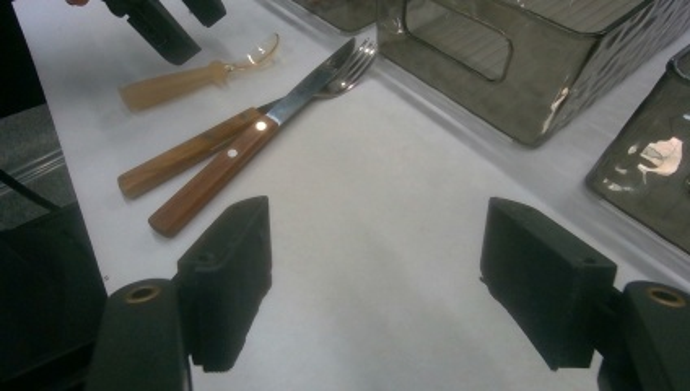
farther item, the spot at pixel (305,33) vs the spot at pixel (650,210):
The spot at pixel (305,33)
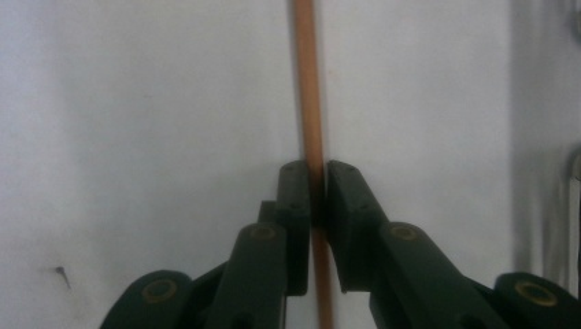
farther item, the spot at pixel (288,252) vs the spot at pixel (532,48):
The spot at pixel (532,48)
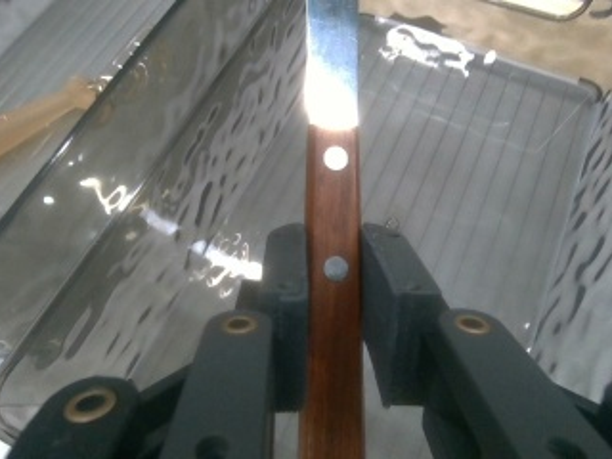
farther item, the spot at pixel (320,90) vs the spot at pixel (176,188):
The spot at pixel (176,188)
